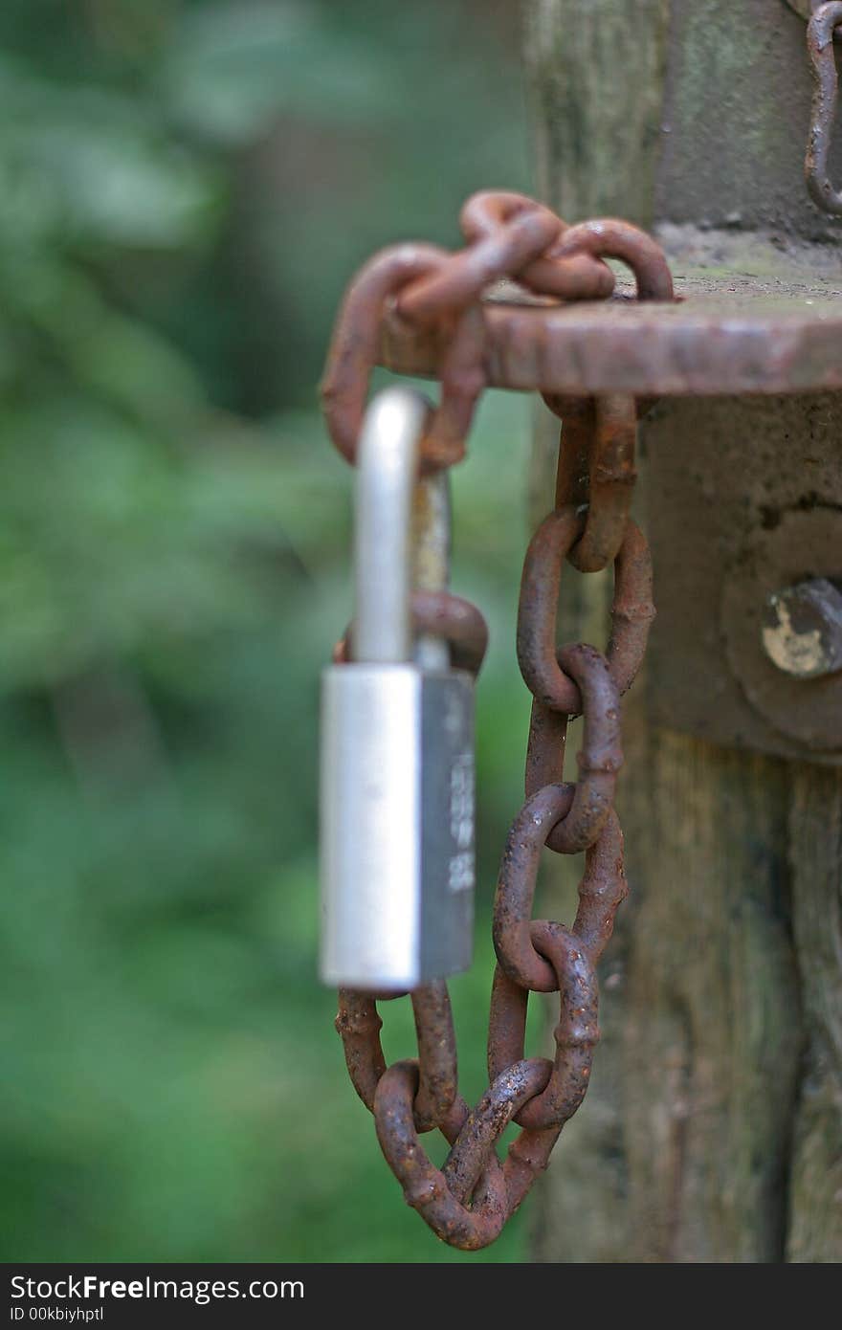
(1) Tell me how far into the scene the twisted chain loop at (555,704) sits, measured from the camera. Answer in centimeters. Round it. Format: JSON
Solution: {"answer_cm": 33}
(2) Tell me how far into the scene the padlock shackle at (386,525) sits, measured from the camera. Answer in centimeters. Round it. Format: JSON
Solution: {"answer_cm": 29}
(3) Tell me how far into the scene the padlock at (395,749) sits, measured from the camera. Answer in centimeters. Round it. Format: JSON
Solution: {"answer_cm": 29}
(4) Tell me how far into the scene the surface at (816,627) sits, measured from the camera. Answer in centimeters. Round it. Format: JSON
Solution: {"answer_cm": 38}
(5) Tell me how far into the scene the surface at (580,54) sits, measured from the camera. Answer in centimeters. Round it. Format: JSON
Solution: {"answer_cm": 44}
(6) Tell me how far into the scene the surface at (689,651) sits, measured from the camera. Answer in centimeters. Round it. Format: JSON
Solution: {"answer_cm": 42}
